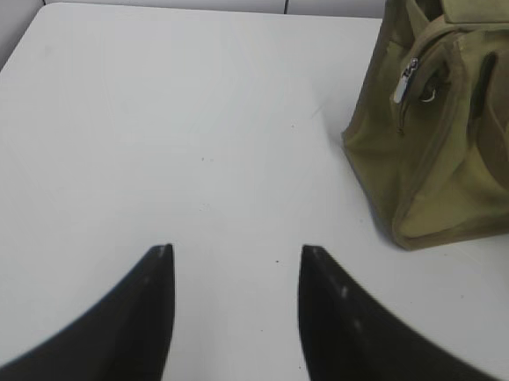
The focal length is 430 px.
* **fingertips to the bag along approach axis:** 218 mm.
